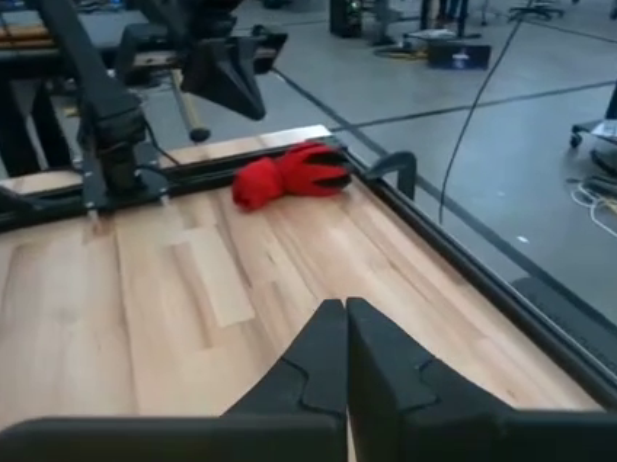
The straight-line distance between the gloves near (x=290, y=176) and point (x=82, y=119) is 31 centimetres.
Point (x=5, y=130) has a depth from the camera of 107 centimetres.
Seen from the camera, the gloves near (x=290, y=176) lies at a depth of 72 centimetres.
In camera coordinates, point (x=594, y=70) has a depth of 426 centimetres.
The distance from the camera to point (x=457, y=108) is 357 centimetres.
